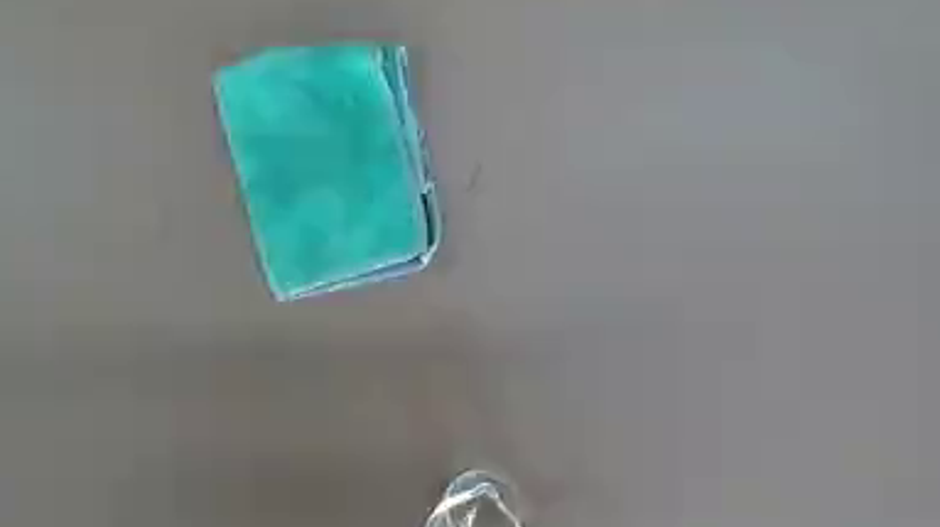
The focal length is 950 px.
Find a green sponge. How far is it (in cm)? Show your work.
Position in the image: (320, 126)
Edge pixels: (305, 48), (353, 284)
Size in pixels = √((353 − 305)² + (284 − 48)²) = 241 px
True size ≈ 14.5 cm
Distance = focal length × true size ÷ size in pixels = 950 × 14.5 ÷ 241 = 57.2 cm
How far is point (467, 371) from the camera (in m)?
0.61
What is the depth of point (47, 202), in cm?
61.1
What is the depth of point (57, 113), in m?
0.60
